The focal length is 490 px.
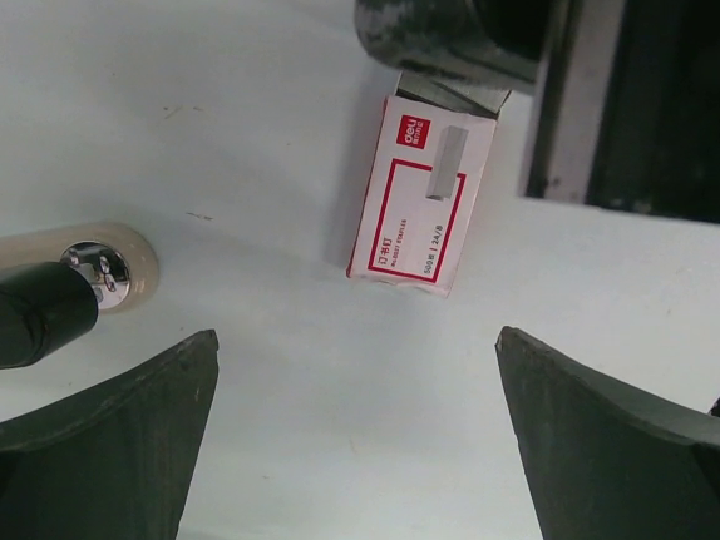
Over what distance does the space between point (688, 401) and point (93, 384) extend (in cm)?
25.9

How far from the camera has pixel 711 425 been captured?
67 mm

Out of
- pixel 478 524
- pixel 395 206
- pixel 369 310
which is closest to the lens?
pixel 395 206

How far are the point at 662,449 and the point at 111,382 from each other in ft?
0.311

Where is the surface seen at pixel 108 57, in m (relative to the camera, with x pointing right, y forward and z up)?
(-0.089, 0.172, 0.075)

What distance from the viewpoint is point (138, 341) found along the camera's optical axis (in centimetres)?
20.8

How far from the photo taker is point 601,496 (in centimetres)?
8.3

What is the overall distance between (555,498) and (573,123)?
0.302 feet

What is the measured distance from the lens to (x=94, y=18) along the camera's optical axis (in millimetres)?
168

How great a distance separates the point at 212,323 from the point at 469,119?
130 millimetres

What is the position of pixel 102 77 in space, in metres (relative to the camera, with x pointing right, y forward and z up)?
(-0.092, 0.174, 0.069)

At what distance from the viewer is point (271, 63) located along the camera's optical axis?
6.79 inches

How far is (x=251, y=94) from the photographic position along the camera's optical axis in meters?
0.176

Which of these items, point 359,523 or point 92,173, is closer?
point 92,173

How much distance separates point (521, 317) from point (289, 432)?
115 mm

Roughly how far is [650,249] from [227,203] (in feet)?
0.547

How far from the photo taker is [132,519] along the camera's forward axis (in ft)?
0.303

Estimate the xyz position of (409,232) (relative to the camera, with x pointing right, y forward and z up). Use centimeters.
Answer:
(1.8, 18.2, 1.4)

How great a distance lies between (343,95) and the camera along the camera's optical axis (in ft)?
0.576

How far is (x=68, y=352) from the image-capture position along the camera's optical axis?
0.210 metres

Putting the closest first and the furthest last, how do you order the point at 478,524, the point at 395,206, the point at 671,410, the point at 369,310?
the point at 671,410, the point at 395,206, the point at 369,310, the point at 478,524

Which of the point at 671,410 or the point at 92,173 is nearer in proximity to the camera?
the point at 671,410

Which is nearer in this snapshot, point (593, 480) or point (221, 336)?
point (593, 480)
